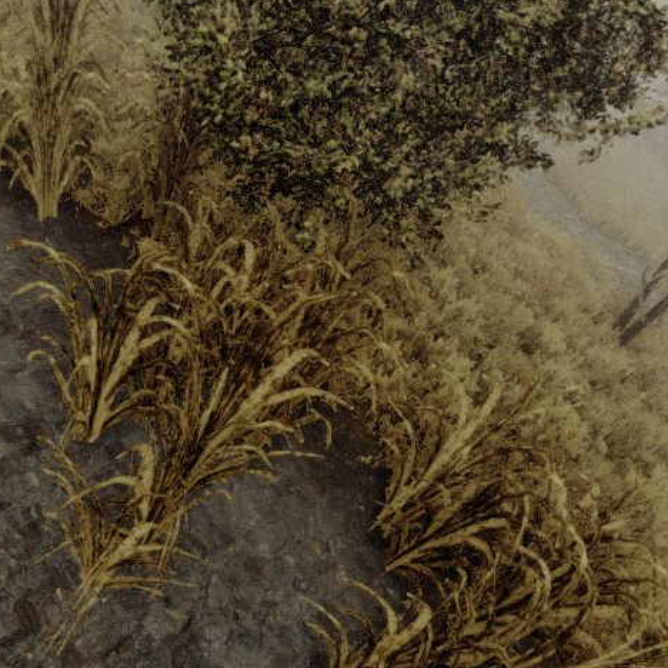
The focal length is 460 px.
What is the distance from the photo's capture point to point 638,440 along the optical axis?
5.72m

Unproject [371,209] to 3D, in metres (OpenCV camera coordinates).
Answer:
(0.34, -1.19, 4.22)

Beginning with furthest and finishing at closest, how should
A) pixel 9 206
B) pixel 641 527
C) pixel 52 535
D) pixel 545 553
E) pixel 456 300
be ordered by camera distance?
pixel 456 300 > pixel 641 527 > pixel 9 206 > pixel 545 553 > pixel 52 535

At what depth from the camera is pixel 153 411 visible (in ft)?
10.1

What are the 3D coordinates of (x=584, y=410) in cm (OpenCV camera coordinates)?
(273, 81, 534)

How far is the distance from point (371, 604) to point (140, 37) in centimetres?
469

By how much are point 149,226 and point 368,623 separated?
3.95 m

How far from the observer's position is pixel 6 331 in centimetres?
324

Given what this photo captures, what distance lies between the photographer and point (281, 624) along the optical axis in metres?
2.95

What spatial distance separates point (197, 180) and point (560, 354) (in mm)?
5082

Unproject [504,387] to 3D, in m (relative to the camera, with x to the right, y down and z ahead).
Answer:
(1.81, 0.55, 5.13)

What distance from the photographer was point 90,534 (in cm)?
208

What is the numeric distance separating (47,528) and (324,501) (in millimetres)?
1832

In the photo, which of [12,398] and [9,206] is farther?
[9,206]

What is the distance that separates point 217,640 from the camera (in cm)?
274

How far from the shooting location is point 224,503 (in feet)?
10.6

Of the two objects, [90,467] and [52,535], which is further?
[90,467]

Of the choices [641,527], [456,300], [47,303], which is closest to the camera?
[47,303]

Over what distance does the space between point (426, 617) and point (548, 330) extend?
15.2ft

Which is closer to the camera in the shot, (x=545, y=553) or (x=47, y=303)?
(x=545, y=553)

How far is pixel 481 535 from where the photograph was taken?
290 cm

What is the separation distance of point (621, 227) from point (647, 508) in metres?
9.52

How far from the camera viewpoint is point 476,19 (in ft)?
10.3
